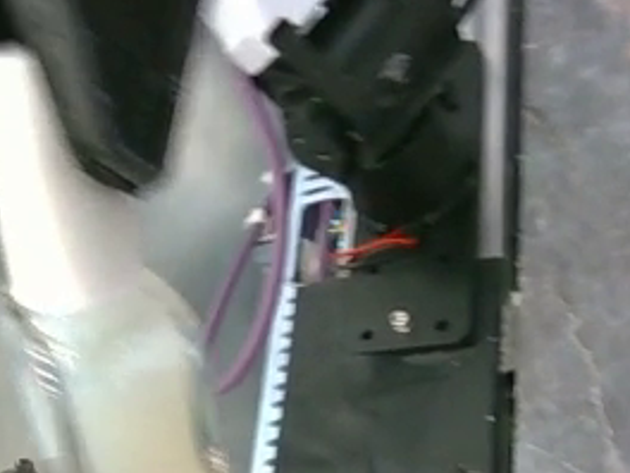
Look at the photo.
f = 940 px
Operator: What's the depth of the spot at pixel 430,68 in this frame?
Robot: Roughly 17.0 in
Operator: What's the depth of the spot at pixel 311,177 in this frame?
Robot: Roughly 22.7 in
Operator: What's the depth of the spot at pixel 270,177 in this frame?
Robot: Roughly 23.3 in
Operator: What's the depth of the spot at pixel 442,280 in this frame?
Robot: Roughly 19.0 in
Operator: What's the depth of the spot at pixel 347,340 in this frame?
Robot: Roughly 19.3 in
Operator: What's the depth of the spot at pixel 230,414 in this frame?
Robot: Roughly 19.9 in
